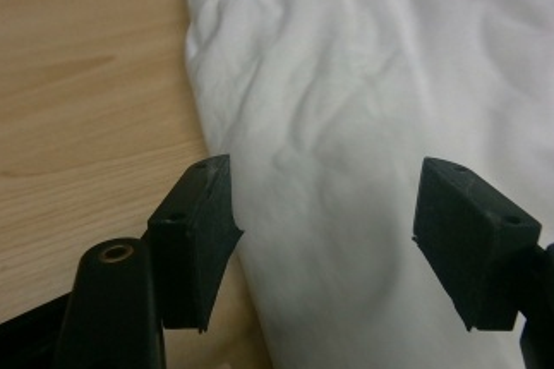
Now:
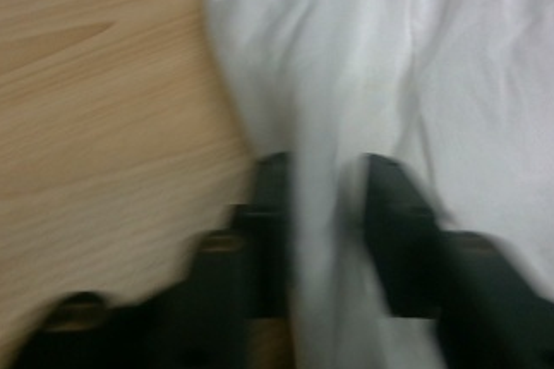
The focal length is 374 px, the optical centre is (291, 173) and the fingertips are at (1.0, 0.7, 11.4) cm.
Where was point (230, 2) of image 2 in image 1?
[201, 59]
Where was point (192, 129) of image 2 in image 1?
[173, 131]
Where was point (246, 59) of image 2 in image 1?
[212, 100]
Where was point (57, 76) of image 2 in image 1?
[71, 92]
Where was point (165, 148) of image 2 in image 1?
[152, 144]
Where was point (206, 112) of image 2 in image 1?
[183, 120]
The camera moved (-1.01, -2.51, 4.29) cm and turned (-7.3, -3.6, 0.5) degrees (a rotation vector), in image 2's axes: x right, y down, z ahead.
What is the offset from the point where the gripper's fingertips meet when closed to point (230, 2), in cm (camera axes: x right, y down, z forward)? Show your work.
Match in image 1: (201, 59)
Lens distortion: too large to triangulate
Estimated depth ≈ 13.2 cm
Right of the camera = (x - centre x) · depth / focal length = (230 - 291) · 13.2 / 374 = -2.2 cm
Down from the camera = (y - centre y) · depth / focal length = (2 - 173) · 13.2 / 374 = -6.0 cm
From the fingertips = (right, down, depth) - fingertips = (-2.2, -6.0, 13.2) - (1.0, 0.7, 11.4) = (-3.2, -6.7, 1.8) cm
Between the fingers? no
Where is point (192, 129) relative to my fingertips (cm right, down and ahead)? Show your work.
Match in image 1: (173, 131)
Lens distortion: small
Corrected for the turn = (173, 131) rotated by (7.3, 3.6, -0.5) degrees = (195, 84)
Disparity in y = 84 - 129 = -45 px
Pixels from centre = 84 - 173 = -89 px
Depth = (focal length · move down - pixels from centre · move ahead) / disparity = (374 · (-2.51) - (-89) · 4.29) / (-45) = (-938.74 - (-381.81)) / (-45) = -556.93 / (-45) = 12.4 cm
Right of the camera = (x - centre x) · depth / focal length = (192 - 291) · 12.4 / 374 = -3.3 cm
Down from the camera = (y - centre y) · depth / focal length = (129 - 173) · 12.4 / 374 = -1.5 cm
From the fingertips = (right, down, depth) - fingertips = (-3.3, -1.5, 12.4) - (1.0, 0.7, 11.4) = (-4.3, -2.2, 1.0) cm
Between the fingers? no
